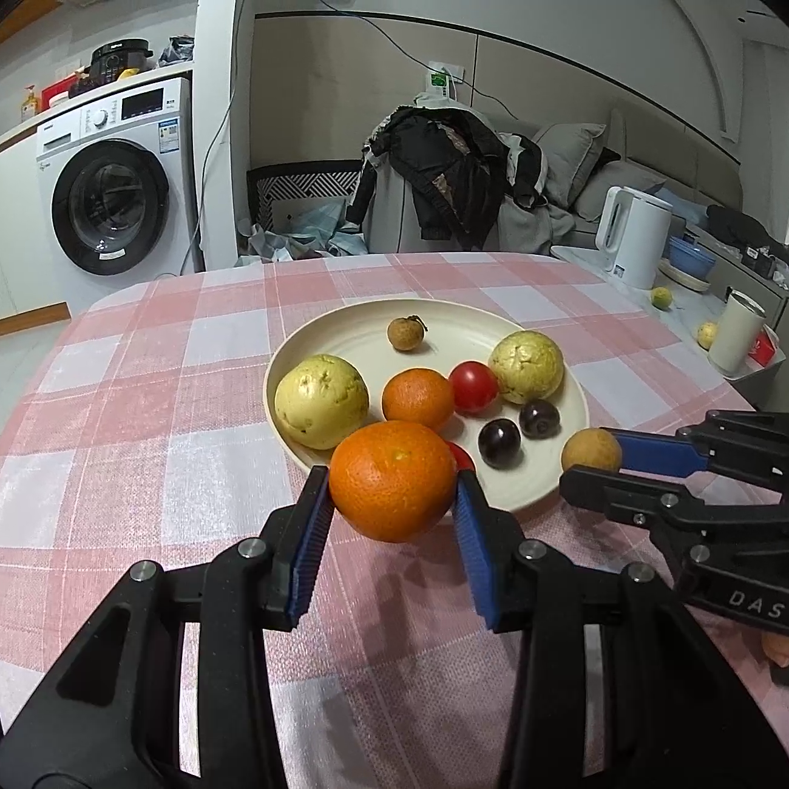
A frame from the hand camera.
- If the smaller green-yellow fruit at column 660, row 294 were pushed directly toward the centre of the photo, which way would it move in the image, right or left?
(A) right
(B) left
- B
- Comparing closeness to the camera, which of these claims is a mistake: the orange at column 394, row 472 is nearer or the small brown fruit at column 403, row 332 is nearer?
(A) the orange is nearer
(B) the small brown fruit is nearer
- B
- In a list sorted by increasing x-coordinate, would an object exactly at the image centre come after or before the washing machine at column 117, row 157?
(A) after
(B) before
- A
